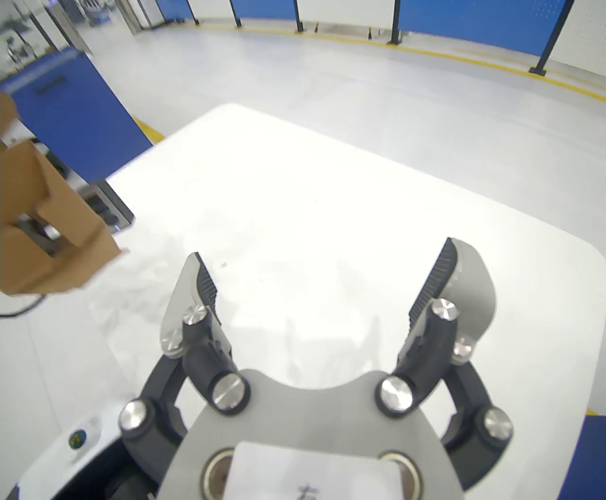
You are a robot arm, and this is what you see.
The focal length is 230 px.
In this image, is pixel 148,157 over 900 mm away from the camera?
no
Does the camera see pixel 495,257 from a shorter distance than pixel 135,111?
yes
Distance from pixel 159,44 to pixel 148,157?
around 5508 mm
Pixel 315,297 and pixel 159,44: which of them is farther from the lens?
pixel 159,44
